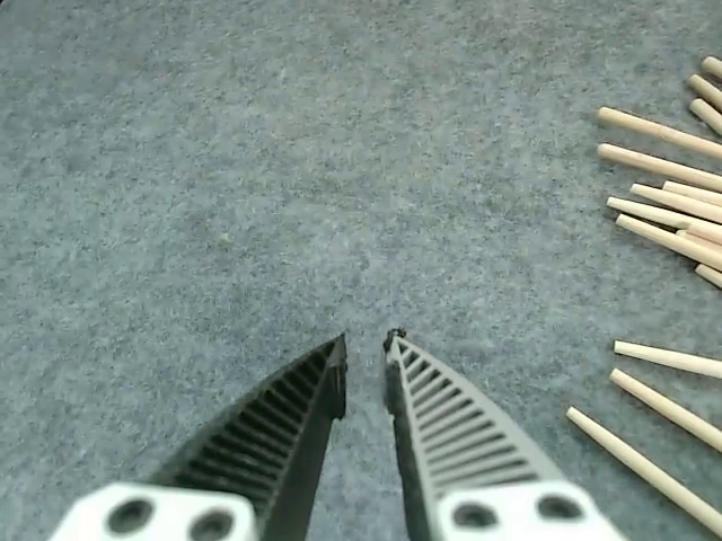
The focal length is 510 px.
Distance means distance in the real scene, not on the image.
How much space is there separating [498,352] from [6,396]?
0.737 feet

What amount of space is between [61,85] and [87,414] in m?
0.239

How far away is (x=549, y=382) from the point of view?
185 millimetres

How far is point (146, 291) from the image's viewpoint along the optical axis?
24.8cm

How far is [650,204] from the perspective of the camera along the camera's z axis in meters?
0.206

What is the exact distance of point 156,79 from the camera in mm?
324

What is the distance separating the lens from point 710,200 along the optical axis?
196 millimetres

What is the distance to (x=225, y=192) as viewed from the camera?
266 mm

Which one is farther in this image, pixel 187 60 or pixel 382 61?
pixel 187 60

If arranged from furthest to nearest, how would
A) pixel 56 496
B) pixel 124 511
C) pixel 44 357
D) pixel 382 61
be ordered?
pixel 382 61 > pixel 44 357 > pixel 56 496 > pixel 124 511

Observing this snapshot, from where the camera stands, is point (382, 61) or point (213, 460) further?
point (382, 61)

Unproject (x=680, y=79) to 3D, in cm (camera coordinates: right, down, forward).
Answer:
(14.5, -8.6, 23.1)

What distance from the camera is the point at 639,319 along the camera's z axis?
187mm

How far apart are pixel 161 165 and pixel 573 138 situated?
21.4 centimetres

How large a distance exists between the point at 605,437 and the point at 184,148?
0.249m

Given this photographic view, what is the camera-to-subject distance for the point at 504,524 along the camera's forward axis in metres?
0.071

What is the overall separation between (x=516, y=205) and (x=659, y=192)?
5.4cm

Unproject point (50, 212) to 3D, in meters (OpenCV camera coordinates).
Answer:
(-0.176, -0.032, 0.290)

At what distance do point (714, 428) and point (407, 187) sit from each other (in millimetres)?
149

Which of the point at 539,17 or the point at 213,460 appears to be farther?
the point at 539,17

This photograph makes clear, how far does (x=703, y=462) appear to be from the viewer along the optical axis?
16.2cm

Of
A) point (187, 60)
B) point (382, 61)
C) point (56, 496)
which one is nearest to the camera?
point (56, 496)

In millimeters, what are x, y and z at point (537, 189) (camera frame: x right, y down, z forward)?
(77, -34, 222)
